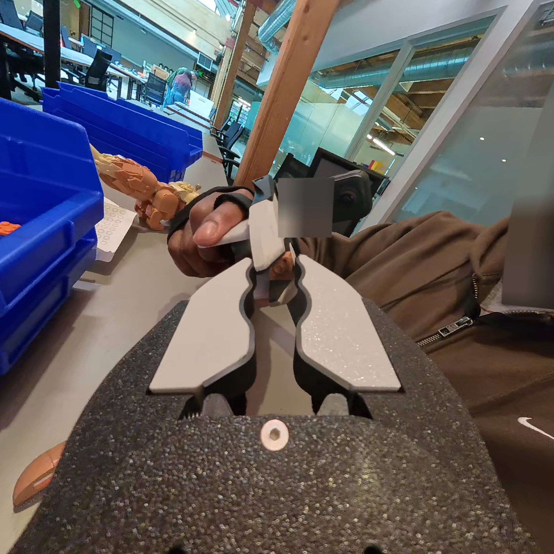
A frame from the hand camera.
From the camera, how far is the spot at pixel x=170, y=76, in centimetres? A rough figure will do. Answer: 468 cm.
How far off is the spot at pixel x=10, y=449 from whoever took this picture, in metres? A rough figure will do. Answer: 0.14 m.
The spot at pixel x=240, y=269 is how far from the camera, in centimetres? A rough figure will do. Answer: 11 cm.
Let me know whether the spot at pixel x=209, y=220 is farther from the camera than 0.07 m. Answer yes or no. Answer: Yes.
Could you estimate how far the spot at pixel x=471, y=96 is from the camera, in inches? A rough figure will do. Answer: 67 in.
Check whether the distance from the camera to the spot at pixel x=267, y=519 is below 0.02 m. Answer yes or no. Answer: No.
